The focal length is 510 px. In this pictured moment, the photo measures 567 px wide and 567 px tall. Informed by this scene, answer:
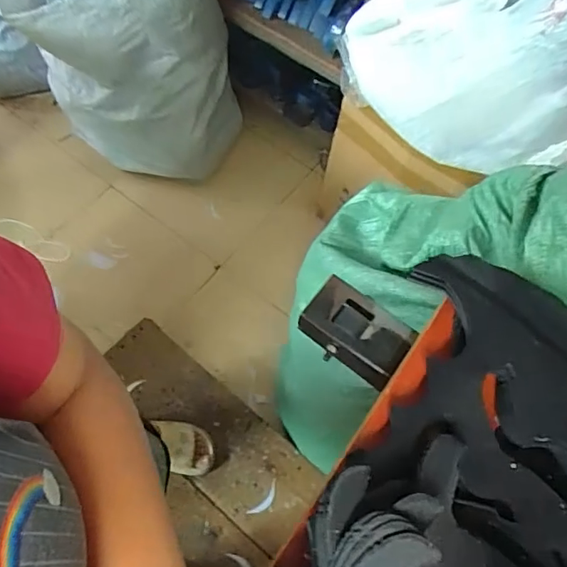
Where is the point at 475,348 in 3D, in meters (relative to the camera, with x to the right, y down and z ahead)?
(0.178, 0.060, 0.469)

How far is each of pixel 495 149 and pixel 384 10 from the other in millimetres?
373

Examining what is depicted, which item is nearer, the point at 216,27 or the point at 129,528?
the point at 129,528

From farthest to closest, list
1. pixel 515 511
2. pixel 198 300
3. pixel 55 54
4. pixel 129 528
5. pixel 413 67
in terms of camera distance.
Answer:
pixel 198 300 → pixel 55 54 → pixel 413 67 → pixel 515 511 → pixel 129 528

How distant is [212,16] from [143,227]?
653mm

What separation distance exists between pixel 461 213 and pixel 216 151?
981mm

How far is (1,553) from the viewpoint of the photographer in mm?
202

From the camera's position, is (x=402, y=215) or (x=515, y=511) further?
(x=402, y=215)

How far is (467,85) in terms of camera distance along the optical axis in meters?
0.994

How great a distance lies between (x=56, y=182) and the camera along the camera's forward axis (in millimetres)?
1654

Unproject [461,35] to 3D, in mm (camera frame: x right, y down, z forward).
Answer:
(334, -464, 966)

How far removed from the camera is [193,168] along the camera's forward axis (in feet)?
5.147

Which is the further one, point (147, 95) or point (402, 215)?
point (147, 95)

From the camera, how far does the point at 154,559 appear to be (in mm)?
311

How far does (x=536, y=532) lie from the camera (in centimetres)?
41.2

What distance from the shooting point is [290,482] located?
126.9 cm

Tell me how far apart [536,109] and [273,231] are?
837 mm

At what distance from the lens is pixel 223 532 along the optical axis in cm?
122.9

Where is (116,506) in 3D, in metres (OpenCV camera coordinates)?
(-0.104, 0.139, 0.313)

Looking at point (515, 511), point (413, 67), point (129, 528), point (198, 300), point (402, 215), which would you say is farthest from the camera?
point (198, 300)

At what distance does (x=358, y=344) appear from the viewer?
52.8cm

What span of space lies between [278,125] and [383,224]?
940 mm

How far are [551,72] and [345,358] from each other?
32.44 inches
